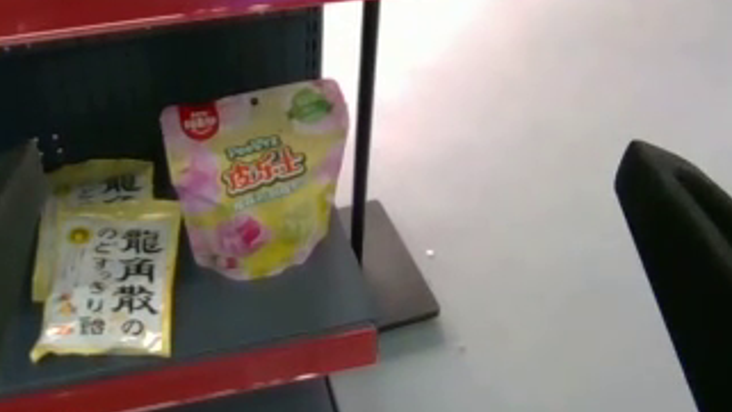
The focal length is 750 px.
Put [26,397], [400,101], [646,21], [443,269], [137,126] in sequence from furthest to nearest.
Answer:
[646,21] → [400,101] → [443,269] → [137,126] → [26,397]

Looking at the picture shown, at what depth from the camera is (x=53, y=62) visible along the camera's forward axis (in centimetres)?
77.6

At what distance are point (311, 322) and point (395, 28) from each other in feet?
4.80

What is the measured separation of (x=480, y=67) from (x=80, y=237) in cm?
142.2

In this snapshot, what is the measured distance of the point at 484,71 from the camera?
1.99 m

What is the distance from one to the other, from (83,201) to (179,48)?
20.1cm

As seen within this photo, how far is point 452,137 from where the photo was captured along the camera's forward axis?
5.952 feet

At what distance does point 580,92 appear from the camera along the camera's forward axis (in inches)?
77.91

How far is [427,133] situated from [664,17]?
89.2 cm

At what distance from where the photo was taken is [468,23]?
6.982 ft

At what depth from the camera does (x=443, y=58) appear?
2014 mm

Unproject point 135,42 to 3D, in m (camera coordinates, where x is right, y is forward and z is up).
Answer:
(-0.249, 0.791, 0.178)

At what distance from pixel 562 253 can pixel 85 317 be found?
1.13 metres

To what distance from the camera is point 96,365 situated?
2.261 feet

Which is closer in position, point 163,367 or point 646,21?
point 163,367

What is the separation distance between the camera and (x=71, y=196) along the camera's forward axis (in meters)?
0.81

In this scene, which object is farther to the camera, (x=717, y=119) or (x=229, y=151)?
(x=717, y=119)

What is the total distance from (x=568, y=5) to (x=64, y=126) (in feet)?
5.73

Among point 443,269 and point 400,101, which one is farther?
point 400,101

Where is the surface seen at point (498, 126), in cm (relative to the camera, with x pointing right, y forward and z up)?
(31.2, 185.7, 19.0)

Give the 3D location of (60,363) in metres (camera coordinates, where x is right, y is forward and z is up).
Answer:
(-0.289, 0.688, -0.150)

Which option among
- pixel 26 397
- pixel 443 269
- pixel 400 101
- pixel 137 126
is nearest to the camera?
pixel 26 397

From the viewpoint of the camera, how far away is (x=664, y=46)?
2147mm
